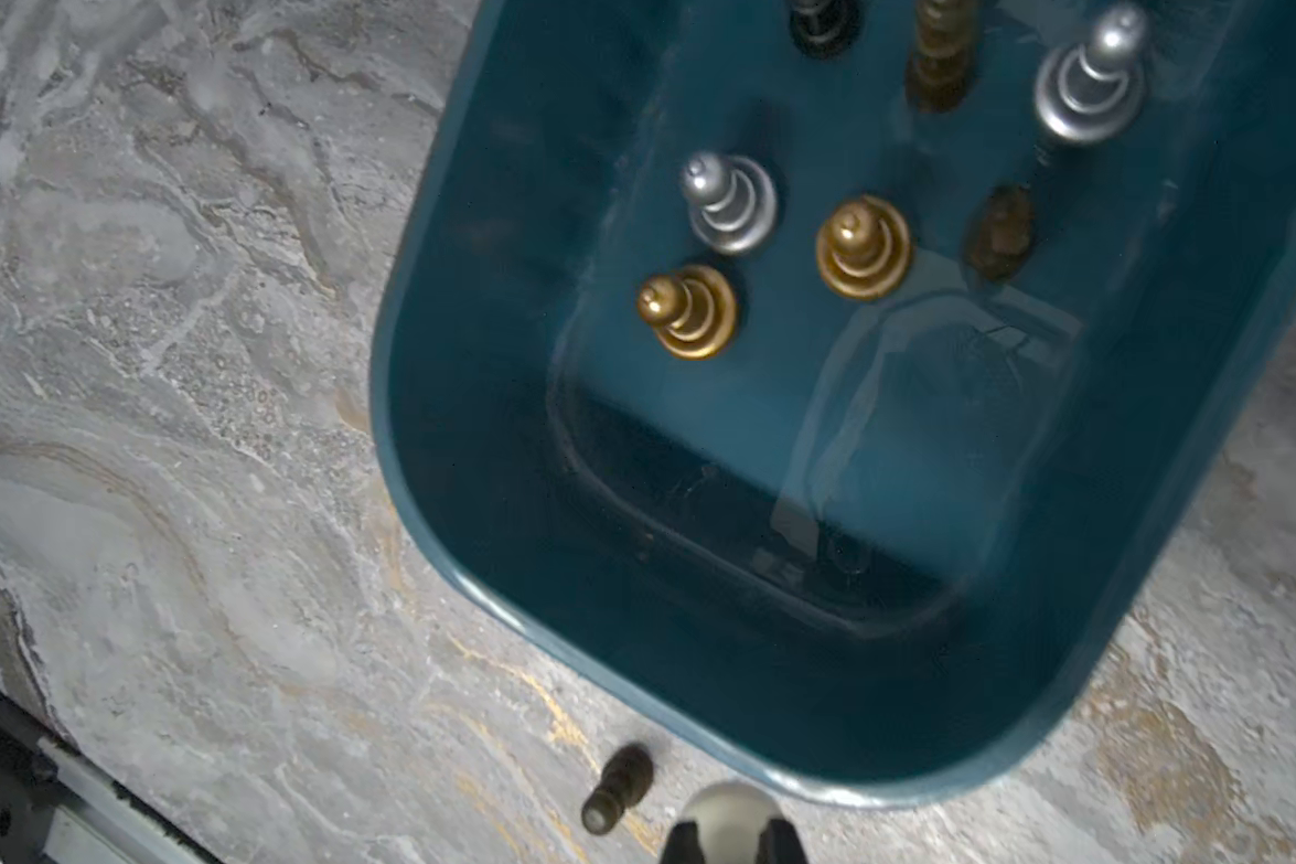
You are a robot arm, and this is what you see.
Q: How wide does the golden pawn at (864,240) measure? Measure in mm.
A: 25 mm
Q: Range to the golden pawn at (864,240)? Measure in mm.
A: 173 mm
